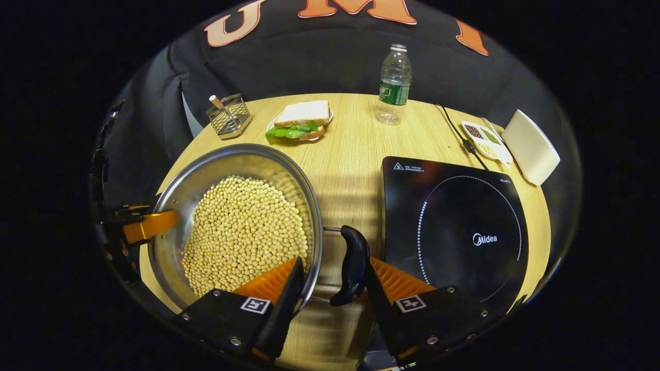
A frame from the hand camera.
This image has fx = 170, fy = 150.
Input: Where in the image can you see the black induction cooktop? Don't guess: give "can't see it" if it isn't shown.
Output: <454, 232>
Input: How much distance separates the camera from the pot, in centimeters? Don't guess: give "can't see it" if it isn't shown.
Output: 19.6 cm
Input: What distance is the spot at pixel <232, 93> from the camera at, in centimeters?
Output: 47.5 cm
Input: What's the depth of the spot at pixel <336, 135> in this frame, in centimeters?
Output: 29.7 cm
